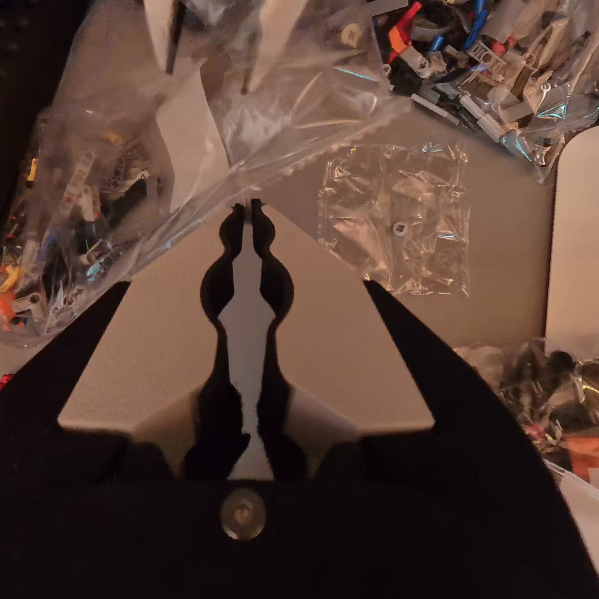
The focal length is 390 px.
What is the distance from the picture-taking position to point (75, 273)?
8.28 inches

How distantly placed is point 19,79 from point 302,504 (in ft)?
1.05

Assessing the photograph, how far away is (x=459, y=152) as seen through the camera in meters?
0.23

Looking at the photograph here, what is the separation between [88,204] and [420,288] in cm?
19.9

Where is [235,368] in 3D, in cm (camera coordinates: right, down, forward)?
(-3.7, 3.7, 22.3)

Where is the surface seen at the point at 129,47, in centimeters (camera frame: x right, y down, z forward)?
(-11.9, -17.7, 23.8)

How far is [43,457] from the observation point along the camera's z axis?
58 millimetres

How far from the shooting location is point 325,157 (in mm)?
234

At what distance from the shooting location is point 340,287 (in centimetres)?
9.5

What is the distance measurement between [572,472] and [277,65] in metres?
0.20

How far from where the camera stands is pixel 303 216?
0.757ft

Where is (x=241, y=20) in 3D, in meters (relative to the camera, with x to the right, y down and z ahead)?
(-0.020, -0.099, 0.124)

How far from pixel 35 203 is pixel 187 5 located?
0.17m

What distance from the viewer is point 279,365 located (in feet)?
0.25

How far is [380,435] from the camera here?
0.226ft

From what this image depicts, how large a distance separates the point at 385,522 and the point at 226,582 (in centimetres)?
2.0

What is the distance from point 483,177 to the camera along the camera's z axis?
0.23m
